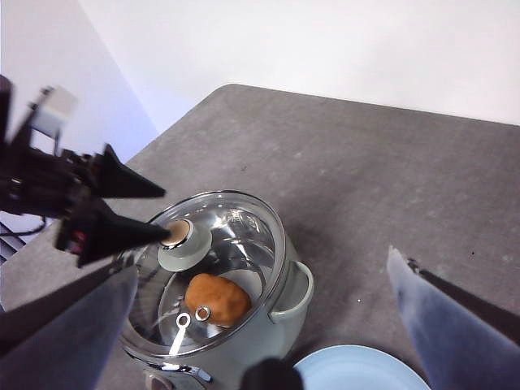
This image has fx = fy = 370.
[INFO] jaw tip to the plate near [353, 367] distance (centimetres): 36.6
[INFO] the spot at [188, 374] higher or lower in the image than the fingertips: lower
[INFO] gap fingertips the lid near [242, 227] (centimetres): 40.5
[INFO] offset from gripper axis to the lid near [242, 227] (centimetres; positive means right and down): [-3.4, 16.8]
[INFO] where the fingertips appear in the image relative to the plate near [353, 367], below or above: above
